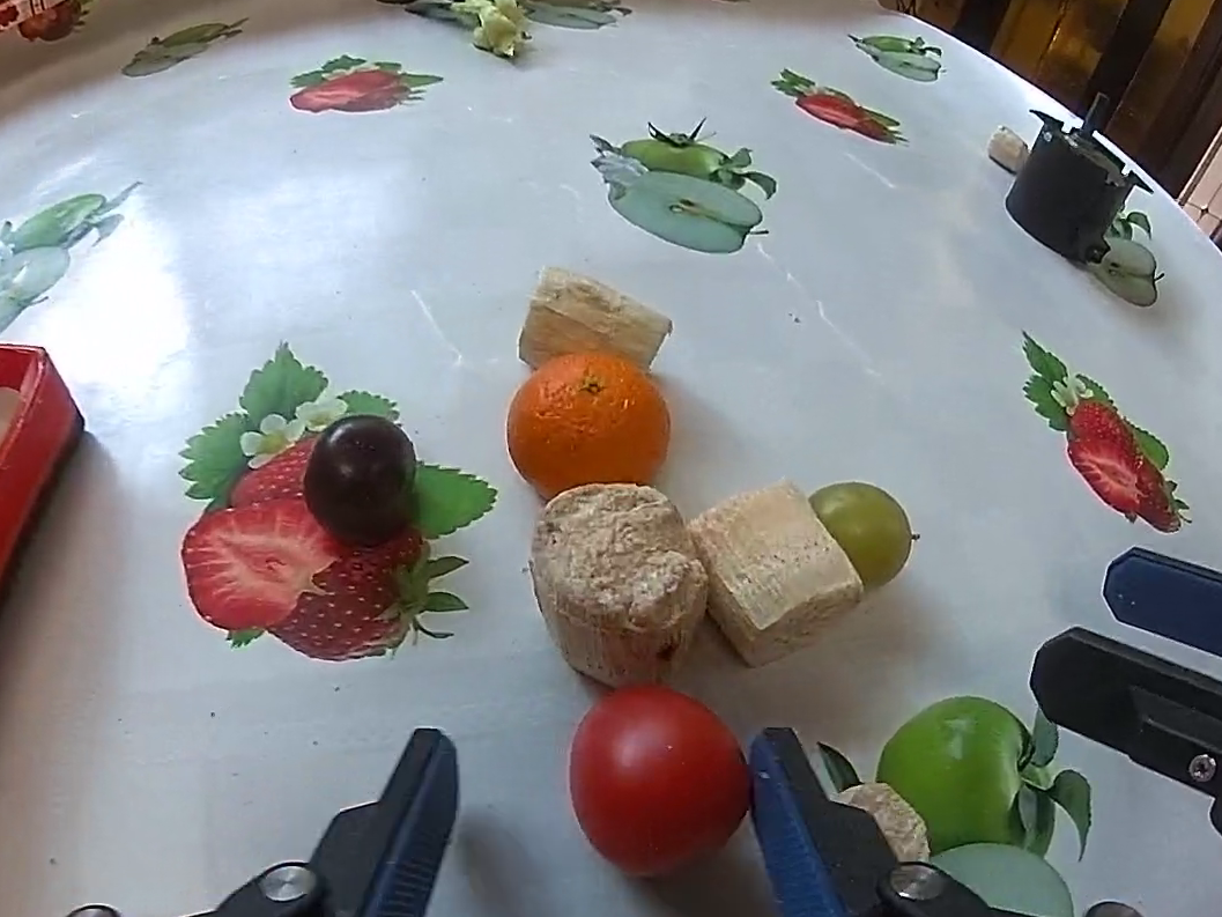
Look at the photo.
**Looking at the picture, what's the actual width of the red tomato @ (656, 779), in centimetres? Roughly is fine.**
I'd put it at 3 centimetres.

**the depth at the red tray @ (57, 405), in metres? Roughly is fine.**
Somewhere near 0.14 metres.

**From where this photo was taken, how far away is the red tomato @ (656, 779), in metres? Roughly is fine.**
Roughly 0.11 metres.

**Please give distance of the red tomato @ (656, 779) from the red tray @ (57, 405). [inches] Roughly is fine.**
I'd say 7 inches.

